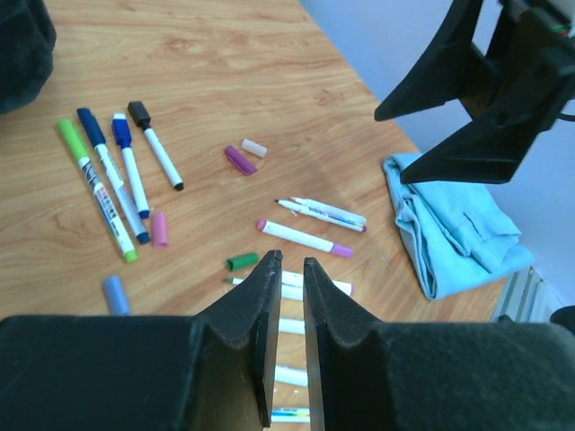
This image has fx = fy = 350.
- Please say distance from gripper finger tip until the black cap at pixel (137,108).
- 28.4 cm
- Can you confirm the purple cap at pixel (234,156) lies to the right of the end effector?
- no
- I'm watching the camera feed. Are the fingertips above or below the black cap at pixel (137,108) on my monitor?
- below
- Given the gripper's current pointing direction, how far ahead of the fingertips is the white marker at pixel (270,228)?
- 14.7 cm
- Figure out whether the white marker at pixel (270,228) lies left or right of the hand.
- left
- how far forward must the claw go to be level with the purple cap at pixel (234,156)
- 22.3 cm
